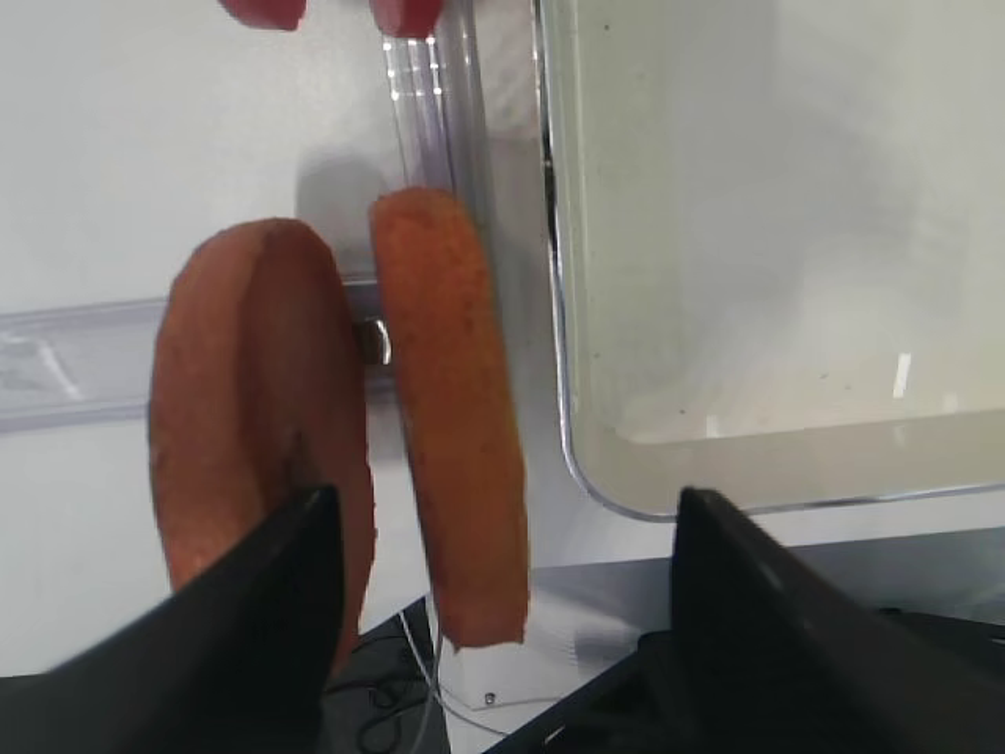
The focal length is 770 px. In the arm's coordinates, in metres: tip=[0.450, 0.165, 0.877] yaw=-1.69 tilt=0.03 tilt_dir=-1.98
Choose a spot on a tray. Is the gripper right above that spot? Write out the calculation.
Tray: at (570, 391)
Where the gripper would land: (510, 515)
Gap right in the image ≈ 0.020 m
Gap up in the image ≈ -0.019 m (measured parallel to the ground, though from here the point appears above the landing spot)
Image right, in the arm's axes = (cos(yaw), sin(yaw)) = (cos(-1.69), sin(-1.69)) = (-0.119, -0.993)
Image up, in the arm's axes = (-sin(yaw), cos(yaw)) = (0.993, -0.119)
Move = gap right · image right + gap up · image up = 0.020 · (-0.119, -0.993) + (-0.019) · (0.993, -0.119) = (-0.021, -0.018) m
Target = tip + move = (0.450, 0.165) + (-0.021, -0.018) = (0.429, 0.147) m
Length of the move = √((-0.021)² + (-0.018)²) = 0.028 m
Lined up (within 0.02 m)? 0.028 ≥ 0.02, so no
